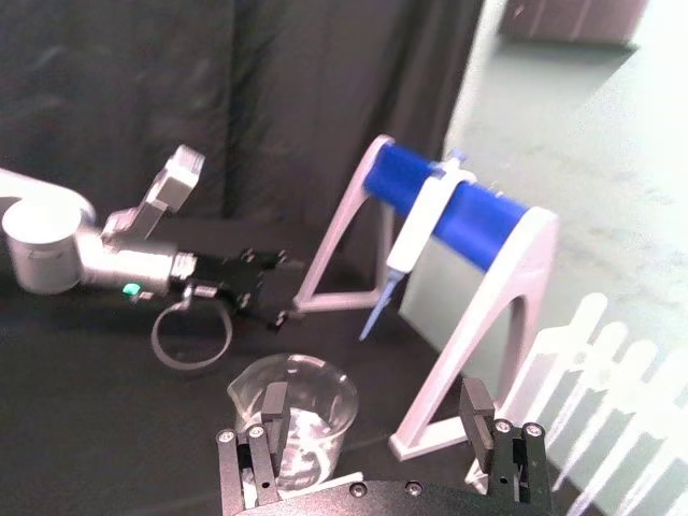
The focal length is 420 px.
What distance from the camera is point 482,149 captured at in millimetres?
914

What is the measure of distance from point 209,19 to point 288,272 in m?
0.456

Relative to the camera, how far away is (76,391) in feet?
1.396

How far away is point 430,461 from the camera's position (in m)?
0.446

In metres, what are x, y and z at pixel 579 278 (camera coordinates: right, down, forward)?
(0.415, 0.035, 0.738)

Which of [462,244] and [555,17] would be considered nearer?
[462,244]

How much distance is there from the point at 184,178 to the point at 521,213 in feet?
0.979

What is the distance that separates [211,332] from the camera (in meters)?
0.555

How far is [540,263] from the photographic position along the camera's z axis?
385 millimetres

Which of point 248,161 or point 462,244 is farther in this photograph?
point 248,161

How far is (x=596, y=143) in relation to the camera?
70.8 centimetres

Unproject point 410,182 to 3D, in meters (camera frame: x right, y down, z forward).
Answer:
(0.081, -0.093, 0.512)

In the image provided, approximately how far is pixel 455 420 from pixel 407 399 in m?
0.065

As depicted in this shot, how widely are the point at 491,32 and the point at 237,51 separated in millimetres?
521

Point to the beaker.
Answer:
(294, 414)

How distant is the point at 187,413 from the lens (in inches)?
17.03

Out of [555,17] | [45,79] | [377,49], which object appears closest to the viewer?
[45,79]

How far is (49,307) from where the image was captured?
0.529 metres
